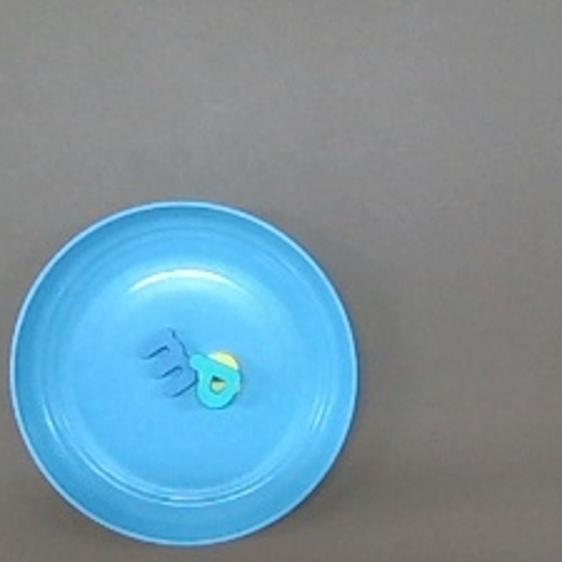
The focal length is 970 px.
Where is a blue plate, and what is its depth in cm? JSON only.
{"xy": [183, 360], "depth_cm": 56.6}
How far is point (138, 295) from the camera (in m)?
0.56
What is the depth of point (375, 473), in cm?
58.4
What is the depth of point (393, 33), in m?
0.56
